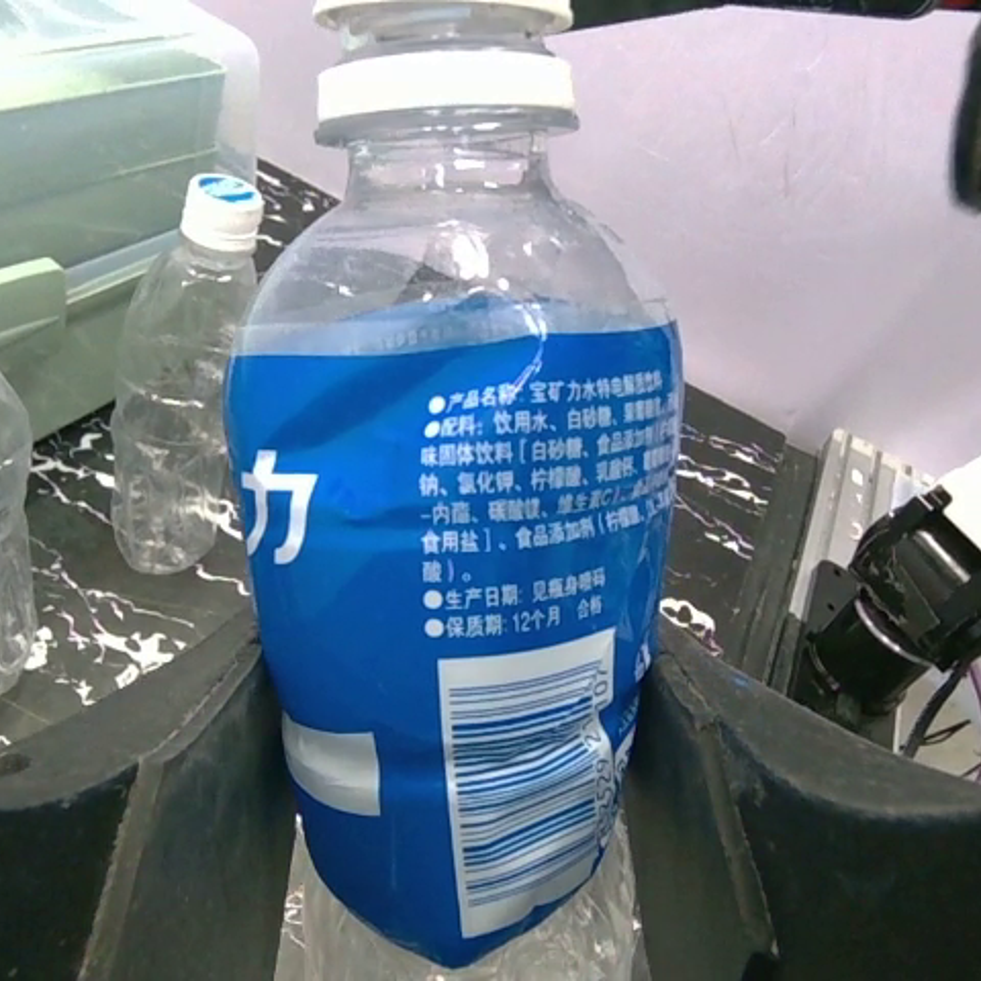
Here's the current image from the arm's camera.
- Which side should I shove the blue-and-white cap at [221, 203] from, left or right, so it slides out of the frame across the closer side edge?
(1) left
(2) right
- (2) right
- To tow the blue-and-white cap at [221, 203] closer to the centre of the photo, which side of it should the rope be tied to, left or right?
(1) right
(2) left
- (1) right
